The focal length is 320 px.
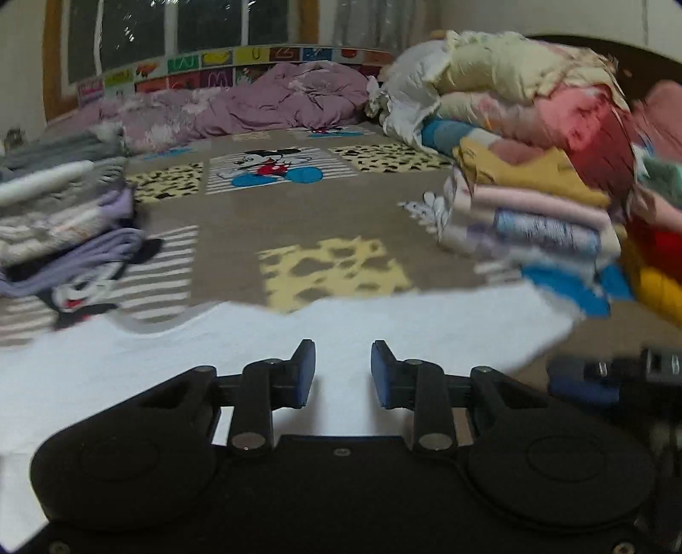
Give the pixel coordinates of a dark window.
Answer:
(183, 33)

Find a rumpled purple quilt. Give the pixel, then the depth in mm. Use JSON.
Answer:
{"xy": [239, 106], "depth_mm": 1143}

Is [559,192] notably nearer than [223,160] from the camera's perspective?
Yes

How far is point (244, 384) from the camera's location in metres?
0.085

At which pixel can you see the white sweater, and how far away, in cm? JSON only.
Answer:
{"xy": [383, 323], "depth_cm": 24.4}

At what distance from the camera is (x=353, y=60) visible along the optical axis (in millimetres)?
1402

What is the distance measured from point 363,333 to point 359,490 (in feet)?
0.615

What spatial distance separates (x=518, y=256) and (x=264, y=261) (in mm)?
283

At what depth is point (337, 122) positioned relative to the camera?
1156 mm

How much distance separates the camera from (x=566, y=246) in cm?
28.9

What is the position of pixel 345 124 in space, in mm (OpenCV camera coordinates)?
(8, -609, 1187)

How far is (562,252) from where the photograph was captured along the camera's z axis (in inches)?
11.68

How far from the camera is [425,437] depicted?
6.1 centimetres

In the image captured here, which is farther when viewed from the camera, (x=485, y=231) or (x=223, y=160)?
(x=223, y=160)

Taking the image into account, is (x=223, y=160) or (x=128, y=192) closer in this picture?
(x=128, y=192)

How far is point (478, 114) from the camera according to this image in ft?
2.178

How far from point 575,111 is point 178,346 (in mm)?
744

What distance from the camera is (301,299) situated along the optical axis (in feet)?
0.938

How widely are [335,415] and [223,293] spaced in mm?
170

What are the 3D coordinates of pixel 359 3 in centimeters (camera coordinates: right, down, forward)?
(8.4, -141.9, 121.0)
